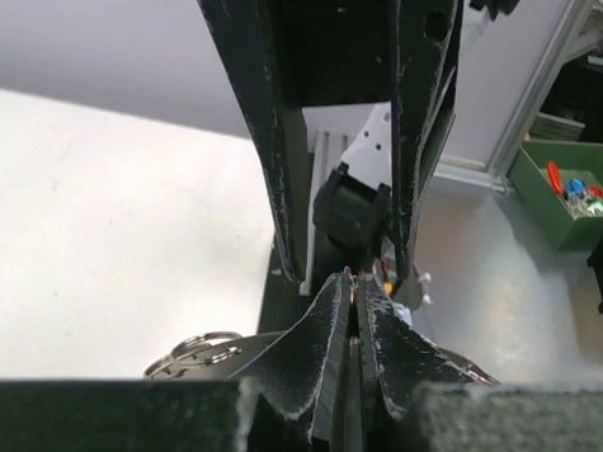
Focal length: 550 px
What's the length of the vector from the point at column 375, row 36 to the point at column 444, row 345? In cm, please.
~46.9 centimetres.
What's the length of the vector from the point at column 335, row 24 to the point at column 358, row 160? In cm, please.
~35.0 centimetres.
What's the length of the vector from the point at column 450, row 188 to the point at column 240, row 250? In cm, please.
~35.6 centimetres.
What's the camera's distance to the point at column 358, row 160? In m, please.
~0.538 metres.
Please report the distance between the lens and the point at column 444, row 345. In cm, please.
~59.6 centimetres.
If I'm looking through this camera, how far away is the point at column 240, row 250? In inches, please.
~25.6 inches.
